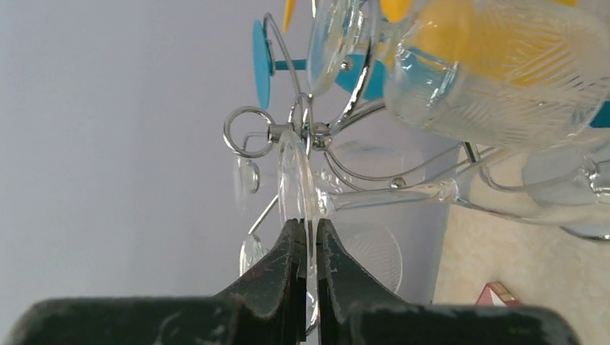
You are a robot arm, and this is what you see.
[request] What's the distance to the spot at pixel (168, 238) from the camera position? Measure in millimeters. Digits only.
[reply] 503
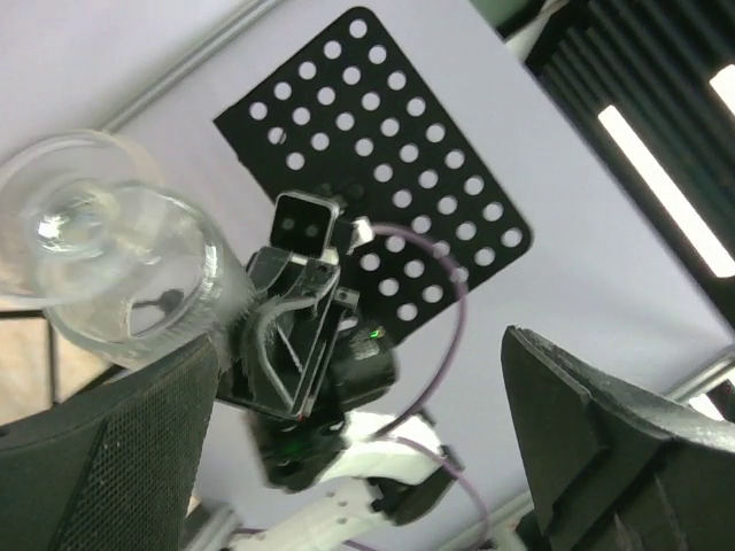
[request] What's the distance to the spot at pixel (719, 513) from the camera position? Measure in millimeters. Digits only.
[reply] 60
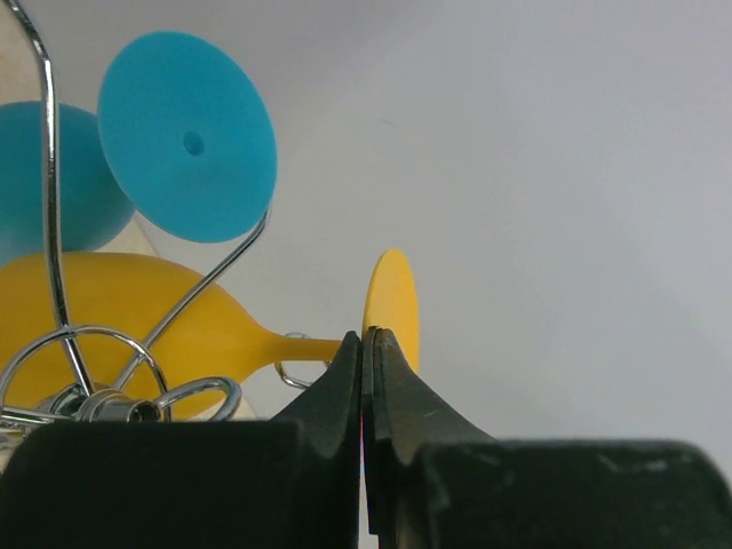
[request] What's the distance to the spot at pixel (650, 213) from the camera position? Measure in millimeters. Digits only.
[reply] 442
